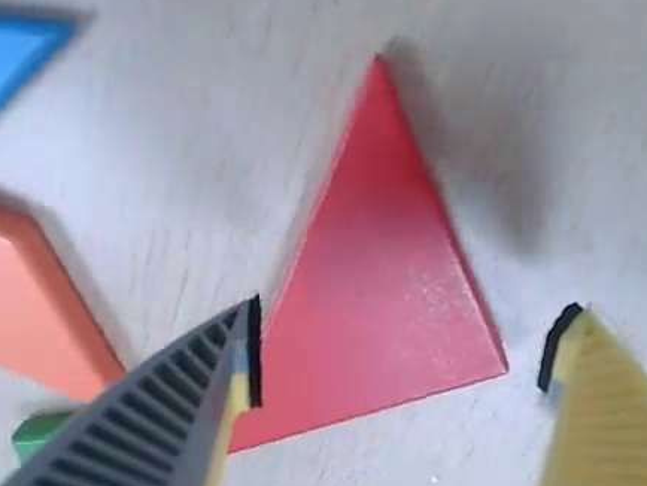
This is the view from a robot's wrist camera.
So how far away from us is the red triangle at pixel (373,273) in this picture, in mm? around 139 mm
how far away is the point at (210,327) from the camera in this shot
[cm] around 11.5 cm
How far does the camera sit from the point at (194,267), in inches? around 5.8 in
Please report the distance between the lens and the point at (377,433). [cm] around 16.1 cm
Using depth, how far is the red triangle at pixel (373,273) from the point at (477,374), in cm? around 3.2 cm
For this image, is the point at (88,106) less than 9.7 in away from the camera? yes
